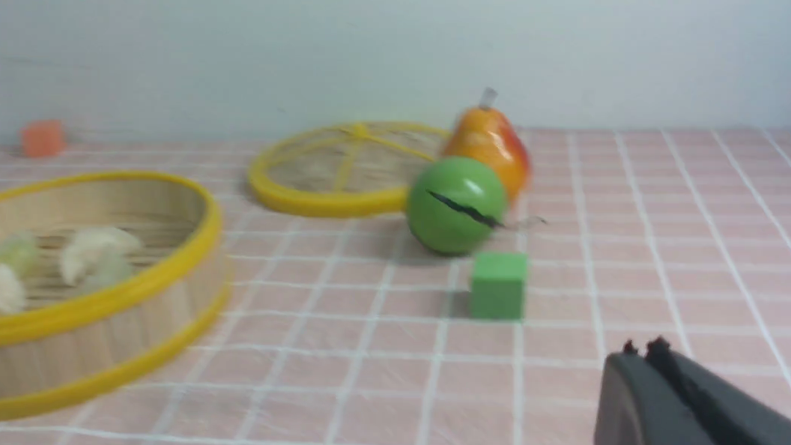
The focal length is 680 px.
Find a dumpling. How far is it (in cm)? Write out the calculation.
Position in the image: (96, 240)
Edges: (60, 267), (123, 231)
Apparent size = √((123 − 60)² + (267 − 231)²) = 73 px
Real size ≈ 5.1 cm
Distance = focal length × real size ÷ apparent size = 680 × 5.1 ÷ 73 = 47.5 cm
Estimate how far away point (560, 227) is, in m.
0.559
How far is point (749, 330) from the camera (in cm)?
42.1
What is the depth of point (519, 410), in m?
0.373
